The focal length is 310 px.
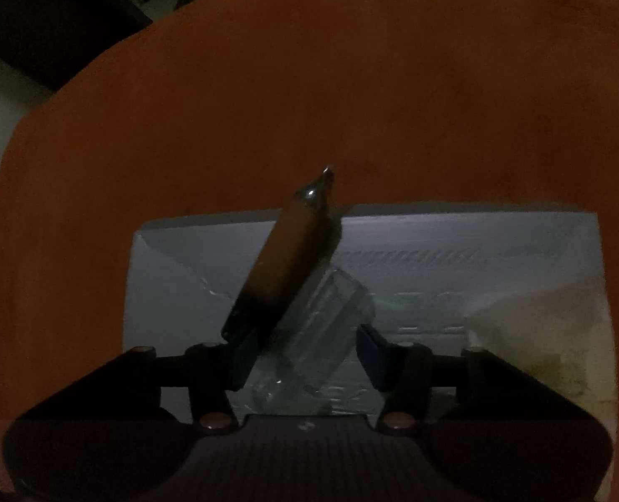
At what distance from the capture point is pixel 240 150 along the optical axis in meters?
0.230

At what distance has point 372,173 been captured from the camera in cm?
18.5

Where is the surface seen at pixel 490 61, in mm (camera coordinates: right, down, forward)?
(129, -139, 166)

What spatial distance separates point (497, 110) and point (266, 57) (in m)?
0.201

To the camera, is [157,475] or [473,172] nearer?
[157,475]

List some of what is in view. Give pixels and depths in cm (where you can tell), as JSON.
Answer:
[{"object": "pen", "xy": [285, 263]}, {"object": "sheet", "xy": [456, 268]}, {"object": "cloth", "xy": [539, 331]}, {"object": "clear case", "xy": [322, 322]}, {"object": "desk", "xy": [268, 100], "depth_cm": 23.0}]

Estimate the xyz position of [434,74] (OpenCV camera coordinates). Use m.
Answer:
(0.086, -0.125, 0.181)

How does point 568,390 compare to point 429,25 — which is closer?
point 568,390

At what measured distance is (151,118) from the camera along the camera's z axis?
294 mm

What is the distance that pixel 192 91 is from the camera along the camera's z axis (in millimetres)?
275

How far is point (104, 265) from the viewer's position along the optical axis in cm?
27.7

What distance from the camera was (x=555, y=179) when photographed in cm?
14.0

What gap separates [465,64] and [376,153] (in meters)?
0.101

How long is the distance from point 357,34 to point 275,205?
0.537 feet

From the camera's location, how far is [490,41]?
0.168m

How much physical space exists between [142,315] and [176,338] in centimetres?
4.8

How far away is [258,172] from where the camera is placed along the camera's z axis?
0.219 m
